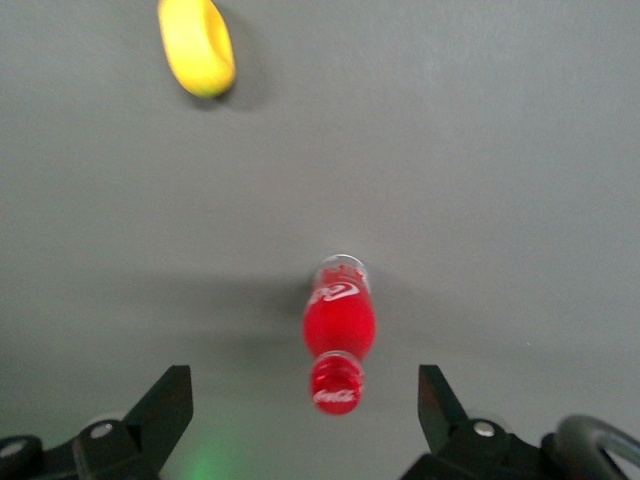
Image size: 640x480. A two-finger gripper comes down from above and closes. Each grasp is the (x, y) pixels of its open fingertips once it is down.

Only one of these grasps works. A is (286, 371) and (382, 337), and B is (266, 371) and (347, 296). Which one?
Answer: A

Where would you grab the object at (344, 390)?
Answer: [[294, 363], [379, 362]]

